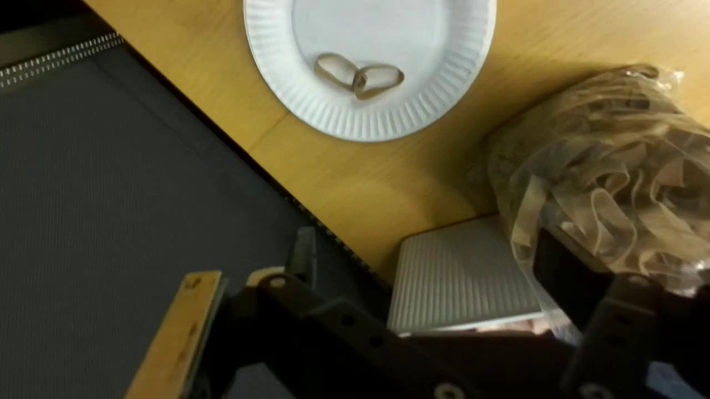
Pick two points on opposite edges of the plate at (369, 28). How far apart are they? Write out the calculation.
True span: about 21.2 cm
Opposite edges: (259, 71), (479, 71)
Apparent span = 479 - 259 = 220 px
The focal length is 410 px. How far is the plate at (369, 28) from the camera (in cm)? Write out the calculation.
Distance = focal length * true span / apparent span = 410 * 21.2 / 220 = 39.5 cm
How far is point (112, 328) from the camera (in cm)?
33.3
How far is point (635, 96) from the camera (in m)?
0.295
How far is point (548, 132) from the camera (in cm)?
31.7
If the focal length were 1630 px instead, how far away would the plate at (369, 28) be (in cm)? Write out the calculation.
Distance = focal length * true span / apparent span = 1630 * 21.2 / 220 = 157.1 cm
